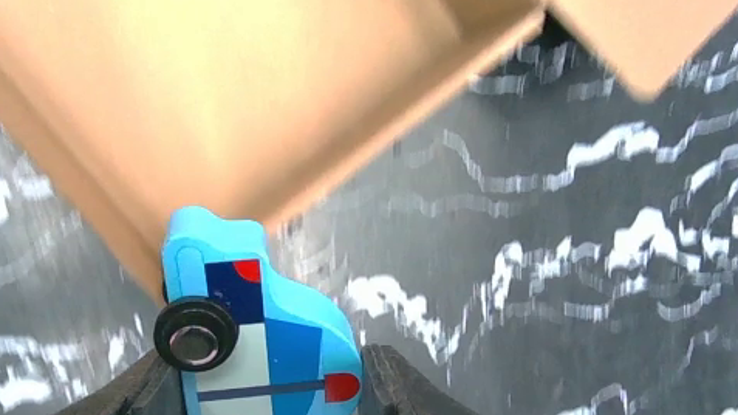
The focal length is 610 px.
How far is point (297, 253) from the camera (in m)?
0.293
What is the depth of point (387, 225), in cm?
29.8
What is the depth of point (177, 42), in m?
0.264
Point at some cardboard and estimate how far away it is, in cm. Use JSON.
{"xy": [222, 62], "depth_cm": 26.9}
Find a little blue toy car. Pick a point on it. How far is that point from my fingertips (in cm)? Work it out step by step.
Where the fingertips would meet: pixel (274, 357), depth ≈ 14.9 cm
Little blue toy car: pixel (263, 352), depth ≈ 12.9 cm
Ahead = object depth - fingertip depth = 12.9 - 14.9 = -2.0 cm
Right of the fingertips ≈ -0.1 cm
Down from the fingertips ≈ -0.3 cm
Total distance = √(ahead² + right² + down²) = √((-2.0)² + (-0.1)² + (-0.3)²) = 2.0 cm
